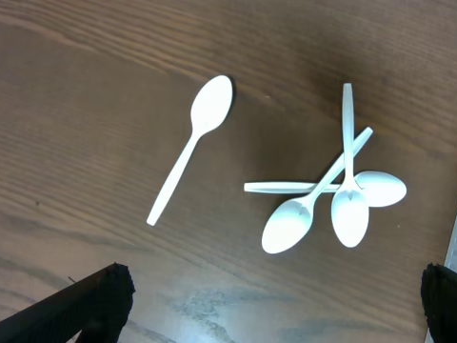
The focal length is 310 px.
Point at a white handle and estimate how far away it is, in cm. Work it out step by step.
Location: (168, 187)
Opposite edges: (150, 224), (195, 134)
Size in the image = sqrt((195 - 150)^2 + (224 - 134)^2) = 101 px
Actual size: about 10.2 cm
Depth = focal length * actual size / size in the image = 310 * 10.2 / 101 = 31.3 cm
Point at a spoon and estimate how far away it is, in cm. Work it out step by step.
Location: (210, 106)
Opposite edges: (158, 194), (228, 77)
Size in the image = sqrt((228 - 158)^2 + (194 - 77)^2) = 136 px
Actual size: about 14.1 cm
Depth = focal length * actual size / size in the image = 310 * 14.1 / 136 = 32.1 cm
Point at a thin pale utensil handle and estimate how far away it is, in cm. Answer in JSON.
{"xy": [363, 137], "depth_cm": 33.0}
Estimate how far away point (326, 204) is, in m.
0.319
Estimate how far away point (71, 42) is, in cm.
34.4
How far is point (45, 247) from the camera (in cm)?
30.1
